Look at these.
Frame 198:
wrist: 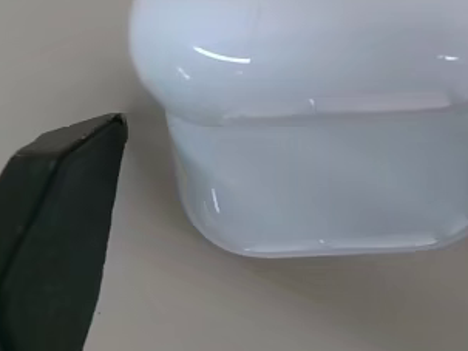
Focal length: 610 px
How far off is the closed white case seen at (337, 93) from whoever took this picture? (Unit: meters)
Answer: Around 0.074 meters.
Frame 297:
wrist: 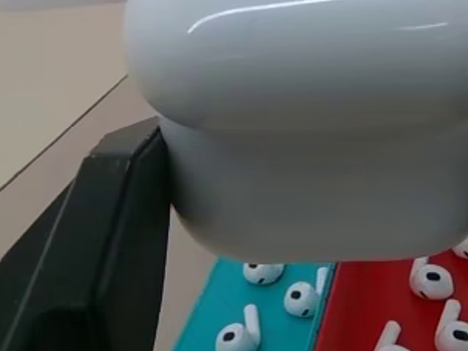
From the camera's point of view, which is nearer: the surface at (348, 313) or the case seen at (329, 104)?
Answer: The case seen at (329, 104).
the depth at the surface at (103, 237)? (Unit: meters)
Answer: Around 0.070 meters.
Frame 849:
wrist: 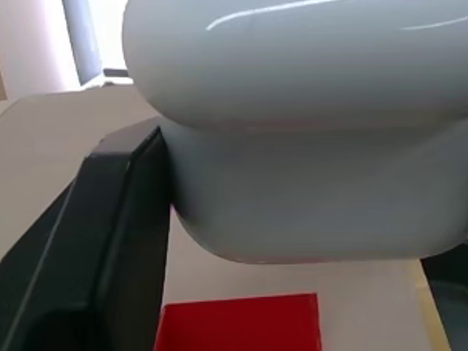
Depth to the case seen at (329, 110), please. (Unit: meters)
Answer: Around 0.077 meters.
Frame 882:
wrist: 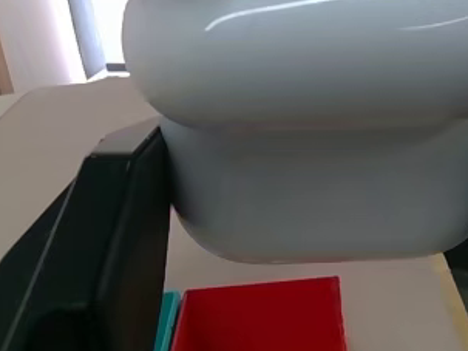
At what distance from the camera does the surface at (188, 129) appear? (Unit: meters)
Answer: Around 0.086 meters.
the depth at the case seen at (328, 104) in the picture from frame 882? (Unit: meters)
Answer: Around 0.074 meters.
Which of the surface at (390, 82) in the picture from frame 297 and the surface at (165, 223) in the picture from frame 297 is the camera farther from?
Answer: The surface at (165, 223) in the picture from frame 297.
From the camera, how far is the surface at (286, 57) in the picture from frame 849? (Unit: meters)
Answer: Around 0.074 meters.
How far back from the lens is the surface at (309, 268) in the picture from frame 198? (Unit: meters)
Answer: Around 0.115 meters.
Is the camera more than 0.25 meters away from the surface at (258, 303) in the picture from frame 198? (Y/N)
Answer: N.
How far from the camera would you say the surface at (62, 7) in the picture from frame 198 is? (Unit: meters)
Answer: Around 0.095 meters.
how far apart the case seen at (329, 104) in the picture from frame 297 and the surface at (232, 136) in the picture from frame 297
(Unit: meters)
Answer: Around 0.016 meters.
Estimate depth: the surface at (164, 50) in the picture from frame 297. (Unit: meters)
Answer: Around 0.075 meters.
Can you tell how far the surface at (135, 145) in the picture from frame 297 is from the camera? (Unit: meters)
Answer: Around 0.088 meters.
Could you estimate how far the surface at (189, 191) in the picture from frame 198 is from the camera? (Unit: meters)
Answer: Around 0.097 meters.
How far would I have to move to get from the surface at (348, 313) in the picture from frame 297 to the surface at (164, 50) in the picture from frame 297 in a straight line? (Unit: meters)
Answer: Around 0.199 meters.
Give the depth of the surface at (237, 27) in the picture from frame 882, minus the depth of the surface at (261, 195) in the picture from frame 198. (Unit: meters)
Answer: -0.022 meters.
